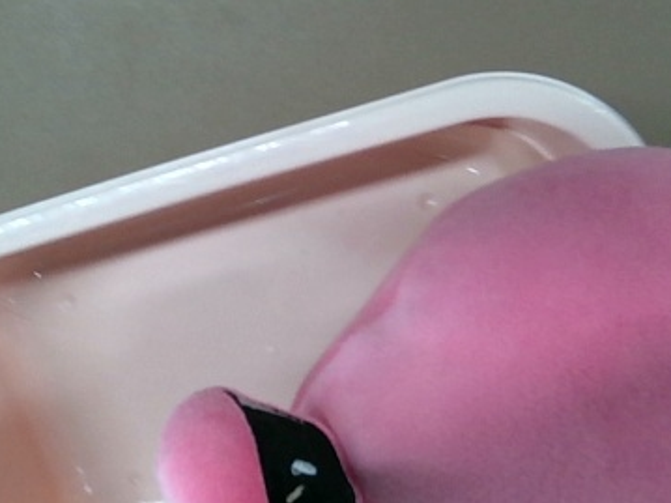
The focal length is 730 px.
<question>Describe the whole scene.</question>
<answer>A pale pink, shiny plastic tray or tub with a rounded corner sits against a plain grey background. A large pink object with a fuzzy-looking surface fills much of the right side, and a smaller rounded pink part with a black band sticks out at the bottom. The image is slightly blurry.</answer>
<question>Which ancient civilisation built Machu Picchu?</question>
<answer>The Inca built Machu Picchu in the 15th century.</answer>
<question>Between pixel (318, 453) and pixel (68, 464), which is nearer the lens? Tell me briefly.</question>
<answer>Pixel (318, 453).</answer>
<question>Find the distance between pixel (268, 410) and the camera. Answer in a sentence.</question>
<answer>Its depth is about 0.168 metres.</answer>
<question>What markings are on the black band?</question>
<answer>It has small, light-coloured marks on it.</answer>
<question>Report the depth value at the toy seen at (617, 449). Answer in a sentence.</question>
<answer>It's about 0.180 metres away.</answer>
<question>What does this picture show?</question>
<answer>A soft-looking pink object with a black band near one end is in a pale pink tray or tub on a grey surface.</answer>
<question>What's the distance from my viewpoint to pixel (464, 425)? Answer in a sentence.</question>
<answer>It's 0.181 metres away.</answer>
